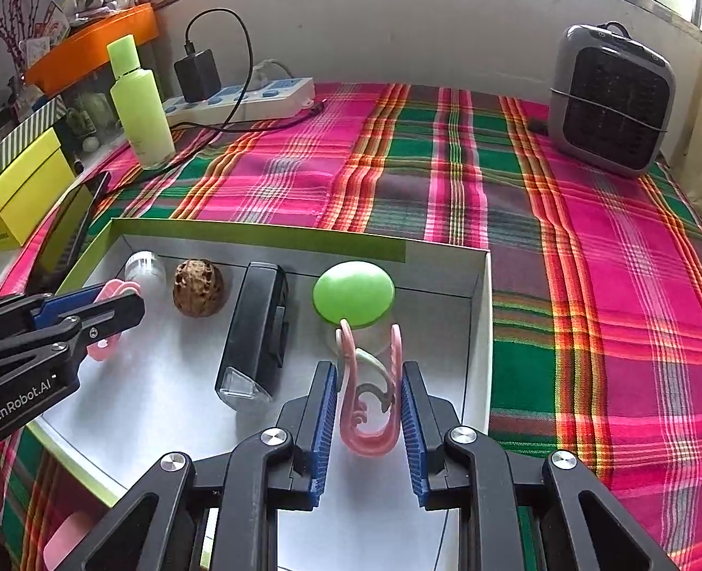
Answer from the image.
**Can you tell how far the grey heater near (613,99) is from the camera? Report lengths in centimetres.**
18 cm

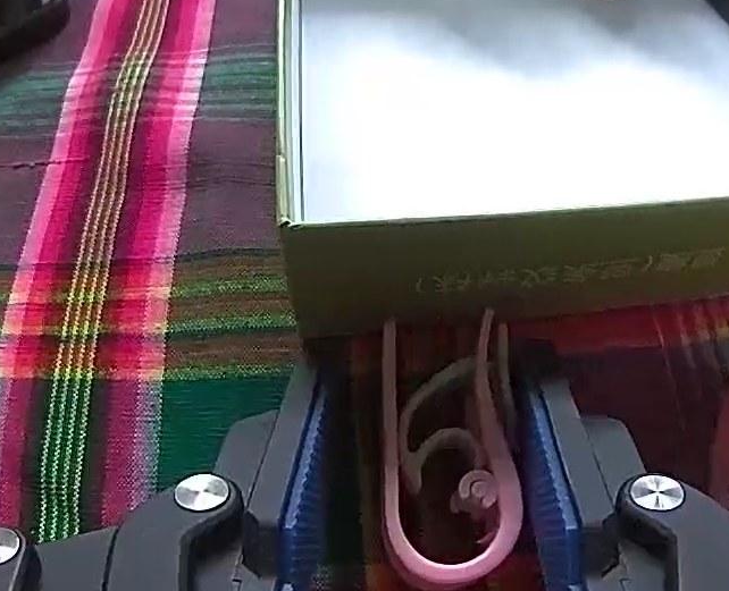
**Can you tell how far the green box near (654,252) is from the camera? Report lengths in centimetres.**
12 cm

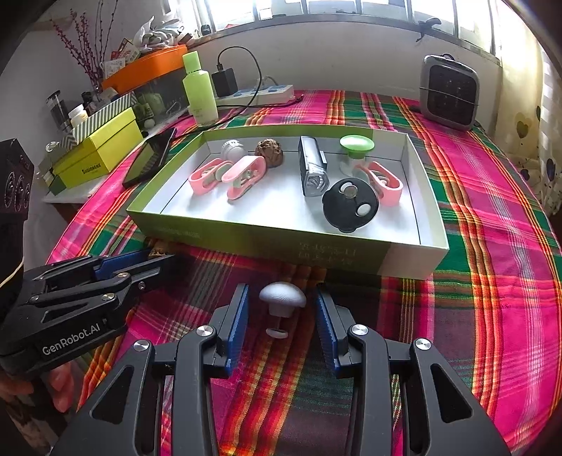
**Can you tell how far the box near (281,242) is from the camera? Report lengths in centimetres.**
13 cm

